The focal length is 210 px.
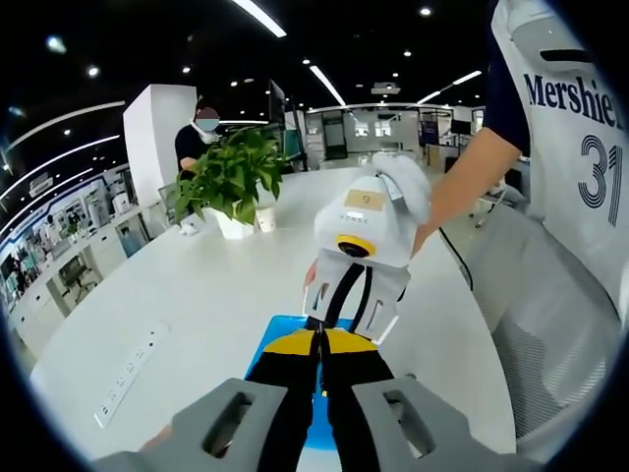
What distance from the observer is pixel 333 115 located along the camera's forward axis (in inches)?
205.85

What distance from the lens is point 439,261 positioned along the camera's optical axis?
15.95 inches

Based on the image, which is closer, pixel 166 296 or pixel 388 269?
pixel 388 269

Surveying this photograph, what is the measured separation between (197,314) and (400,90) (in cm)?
630.6

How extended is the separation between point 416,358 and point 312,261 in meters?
0.318

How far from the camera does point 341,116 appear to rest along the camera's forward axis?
5218 millimetres

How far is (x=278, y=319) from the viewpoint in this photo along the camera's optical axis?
269 millimetres

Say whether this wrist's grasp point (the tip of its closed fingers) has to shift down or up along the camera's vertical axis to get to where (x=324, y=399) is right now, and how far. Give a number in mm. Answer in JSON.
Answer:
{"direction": "down", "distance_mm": 137}

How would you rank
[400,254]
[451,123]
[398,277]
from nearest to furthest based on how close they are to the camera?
1. [400,254]
2. [398,277]
3. [451,123]

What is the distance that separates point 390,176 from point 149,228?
11.833 ft

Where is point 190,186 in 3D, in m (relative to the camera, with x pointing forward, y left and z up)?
(0.505, 0.366, 0.147)

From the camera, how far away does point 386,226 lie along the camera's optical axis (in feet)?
0.411

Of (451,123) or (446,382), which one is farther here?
(451,123)

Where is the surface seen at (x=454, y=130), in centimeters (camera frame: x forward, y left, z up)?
(359.9, -323.1, 251.7)

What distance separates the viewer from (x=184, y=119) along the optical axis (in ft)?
7.866

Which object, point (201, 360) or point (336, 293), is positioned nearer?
point (336, 293)

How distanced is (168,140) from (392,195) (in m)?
3.316

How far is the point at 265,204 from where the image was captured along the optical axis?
2.106ft

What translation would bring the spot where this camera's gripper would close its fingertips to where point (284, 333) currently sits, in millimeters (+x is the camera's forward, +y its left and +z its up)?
(162, 51, -82)

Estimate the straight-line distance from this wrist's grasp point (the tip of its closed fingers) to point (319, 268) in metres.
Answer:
0.082

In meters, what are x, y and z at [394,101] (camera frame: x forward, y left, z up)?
(4.728, -2.227, 3.896)

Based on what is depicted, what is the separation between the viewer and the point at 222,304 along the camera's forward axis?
375 mm

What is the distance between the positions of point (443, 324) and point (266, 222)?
1.869 ft

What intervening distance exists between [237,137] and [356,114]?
5731 millimetres

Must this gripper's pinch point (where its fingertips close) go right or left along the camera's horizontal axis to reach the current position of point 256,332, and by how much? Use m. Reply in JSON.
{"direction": "left", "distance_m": 0.105}

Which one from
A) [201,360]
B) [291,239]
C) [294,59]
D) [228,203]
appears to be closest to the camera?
[201,360]

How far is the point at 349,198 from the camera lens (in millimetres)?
137
